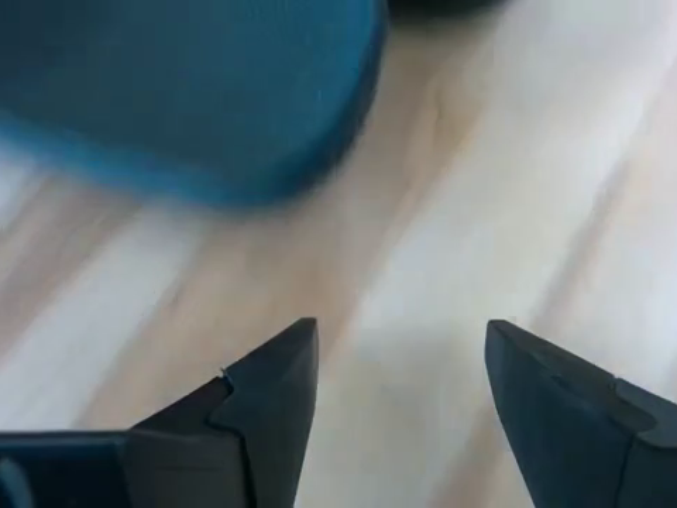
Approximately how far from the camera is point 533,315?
5.58 inches

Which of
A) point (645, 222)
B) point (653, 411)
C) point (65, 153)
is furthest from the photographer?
point (645, 222)

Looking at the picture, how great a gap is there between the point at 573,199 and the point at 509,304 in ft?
0.137

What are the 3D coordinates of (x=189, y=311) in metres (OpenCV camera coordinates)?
(-0.041, 0.016, 0.129)

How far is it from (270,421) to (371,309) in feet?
0.231

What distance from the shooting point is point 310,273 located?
0.134 metres

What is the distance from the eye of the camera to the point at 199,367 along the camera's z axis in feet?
0.419

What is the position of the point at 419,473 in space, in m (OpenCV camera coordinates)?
(0.024, 0.065, 0.133)

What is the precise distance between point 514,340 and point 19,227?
0.418ft

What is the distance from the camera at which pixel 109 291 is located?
0.126 meters

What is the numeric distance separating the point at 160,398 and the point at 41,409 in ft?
0.095

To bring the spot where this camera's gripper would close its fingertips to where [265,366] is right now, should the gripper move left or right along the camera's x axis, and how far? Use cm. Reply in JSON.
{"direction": "left", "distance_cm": 2.8}

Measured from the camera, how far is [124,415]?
12.4cm

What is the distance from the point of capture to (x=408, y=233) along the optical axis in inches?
5.44

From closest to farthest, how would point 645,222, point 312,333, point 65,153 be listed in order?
point 312,333
point 65,153
point 645,222

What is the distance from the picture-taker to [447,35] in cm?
14.6

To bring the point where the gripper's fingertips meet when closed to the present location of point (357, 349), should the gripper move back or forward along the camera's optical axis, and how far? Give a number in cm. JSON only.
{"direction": "forward", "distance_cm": 2.5}

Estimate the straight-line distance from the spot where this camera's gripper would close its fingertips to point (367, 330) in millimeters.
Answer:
27

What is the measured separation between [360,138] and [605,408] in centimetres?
10.1

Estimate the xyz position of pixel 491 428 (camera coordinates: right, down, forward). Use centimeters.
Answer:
(4.7, 5.4, 13.8)

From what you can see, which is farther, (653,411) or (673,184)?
(673,184)

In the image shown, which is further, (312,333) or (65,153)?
(65,153)

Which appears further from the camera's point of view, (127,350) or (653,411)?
(127,350)

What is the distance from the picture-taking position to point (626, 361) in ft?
0.473

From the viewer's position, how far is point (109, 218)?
128mm

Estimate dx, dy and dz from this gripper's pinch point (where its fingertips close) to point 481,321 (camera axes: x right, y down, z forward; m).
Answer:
(0.028, 0.001, 0.030)

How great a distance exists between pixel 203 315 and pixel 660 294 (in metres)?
0.148
